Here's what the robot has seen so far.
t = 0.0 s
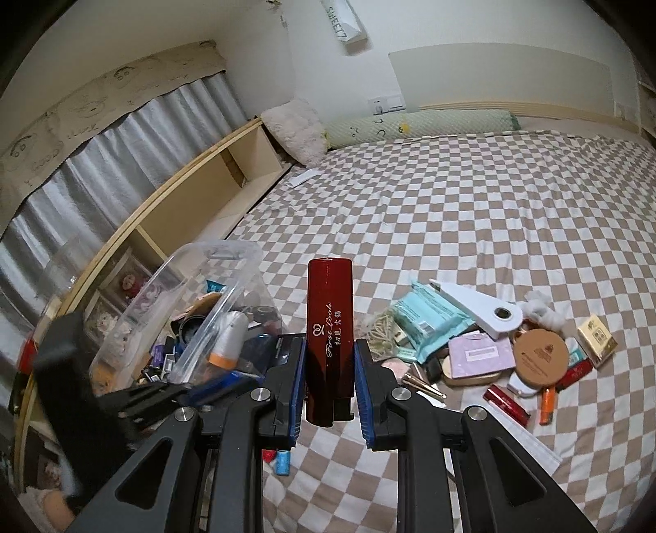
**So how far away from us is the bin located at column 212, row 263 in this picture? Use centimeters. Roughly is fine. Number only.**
47

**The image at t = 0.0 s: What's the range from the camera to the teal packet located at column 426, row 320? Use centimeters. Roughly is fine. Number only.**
35

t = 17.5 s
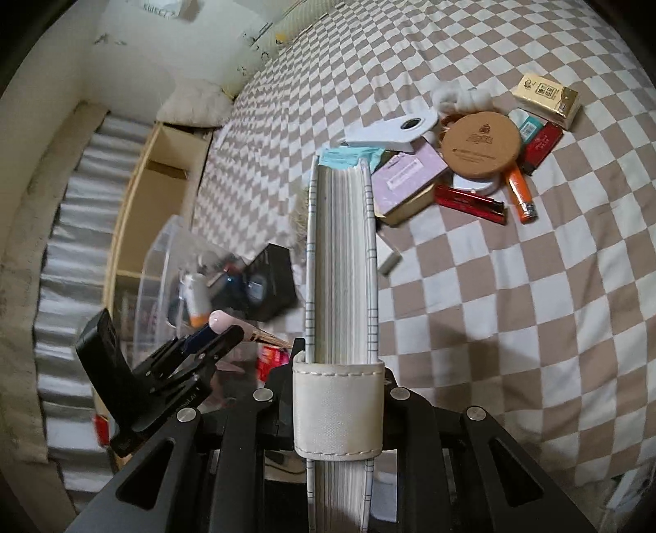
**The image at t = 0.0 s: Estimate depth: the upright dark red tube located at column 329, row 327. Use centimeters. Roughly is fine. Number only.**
12

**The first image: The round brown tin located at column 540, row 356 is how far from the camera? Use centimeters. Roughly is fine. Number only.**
25

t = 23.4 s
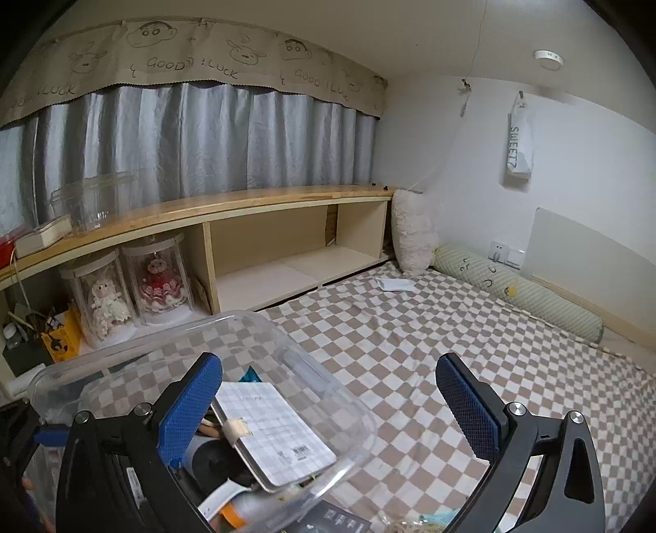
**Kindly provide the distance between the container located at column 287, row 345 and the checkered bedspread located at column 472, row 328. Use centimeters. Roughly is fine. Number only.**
64

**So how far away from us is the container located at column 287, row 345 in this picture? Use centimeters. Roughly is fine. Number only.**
32

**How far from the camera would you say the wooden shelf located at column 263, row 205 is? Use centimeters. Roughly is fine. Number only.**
57

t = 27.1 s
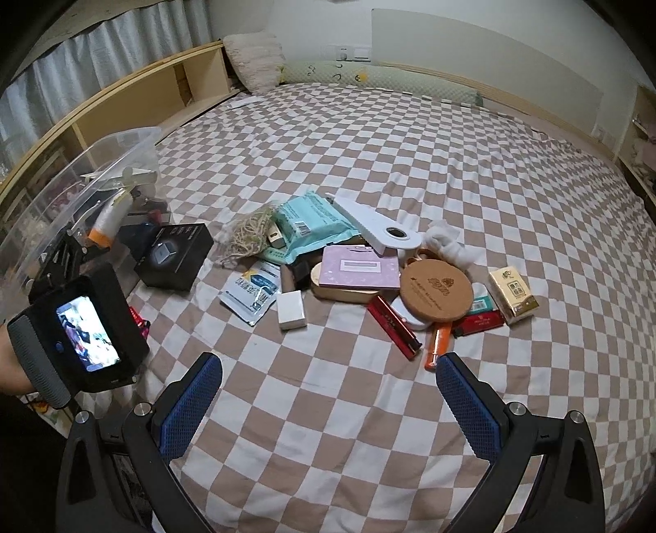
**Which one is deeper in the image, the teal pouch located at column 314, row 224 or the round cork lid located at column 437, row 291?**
teal pouch

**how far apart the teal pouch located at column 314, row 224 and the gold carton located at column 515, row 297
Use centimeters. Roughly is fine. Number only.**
28

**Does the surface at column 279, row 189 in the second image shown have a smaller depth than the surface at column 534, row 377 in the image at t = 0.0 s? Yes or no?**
No.

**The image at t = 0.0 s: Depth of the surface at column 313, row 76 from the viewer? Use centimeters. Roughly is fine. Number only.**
95

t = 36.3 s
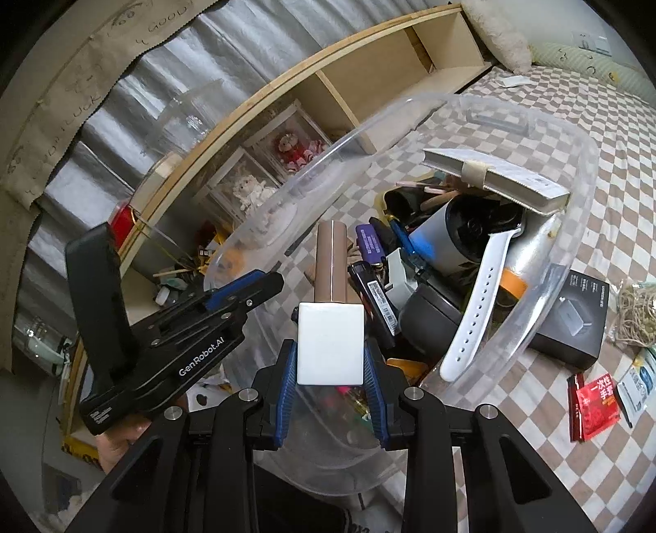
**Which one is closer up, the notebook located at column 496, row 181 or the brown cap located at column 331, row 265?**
brown cap

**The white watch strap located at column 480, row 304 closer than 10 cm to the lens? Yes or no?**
No.

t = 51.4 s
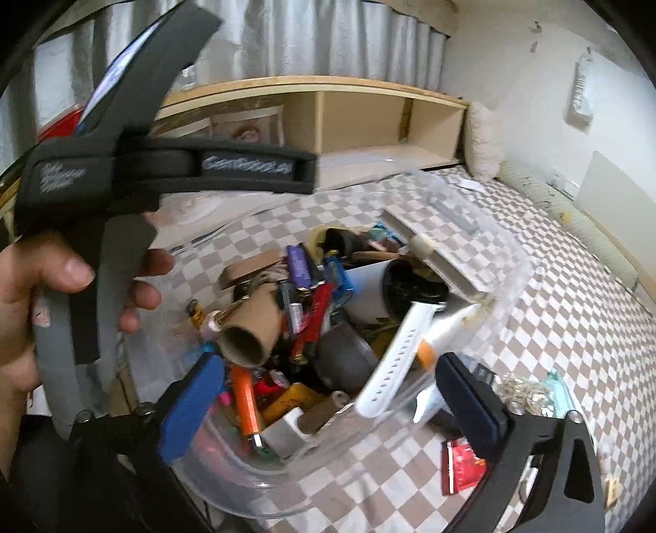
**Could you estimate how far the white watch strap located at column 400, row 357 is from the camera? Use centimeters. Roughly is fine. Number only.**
18

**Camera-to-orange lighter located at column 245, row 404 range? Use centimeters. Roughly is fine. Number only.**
19

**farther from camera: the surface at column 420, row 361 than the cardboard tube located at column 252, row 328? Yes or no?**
Yes.

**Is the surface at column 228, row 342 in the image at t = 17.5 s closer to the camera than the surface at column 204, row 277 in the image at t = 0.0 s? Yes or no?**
Yes.

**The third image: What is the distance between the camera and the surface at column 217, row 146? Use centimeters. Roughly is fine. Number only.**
69

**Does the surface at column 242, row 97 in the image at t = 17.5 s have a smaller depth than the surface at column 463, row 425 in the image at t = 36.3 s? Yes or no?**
No.

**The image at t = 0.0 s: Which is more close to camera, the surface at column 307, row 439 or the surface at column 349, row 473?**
surface at column 349, row 473

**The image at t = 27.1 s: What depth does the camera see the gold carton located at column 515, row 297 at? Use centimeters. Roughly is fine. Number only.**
26

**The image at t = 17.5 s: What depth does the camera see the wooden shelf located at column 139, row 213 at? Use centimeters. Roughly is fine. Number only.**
89

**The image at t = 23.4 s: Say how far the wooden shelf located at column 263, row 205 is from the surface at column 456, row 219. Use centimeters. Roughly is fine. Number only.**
91

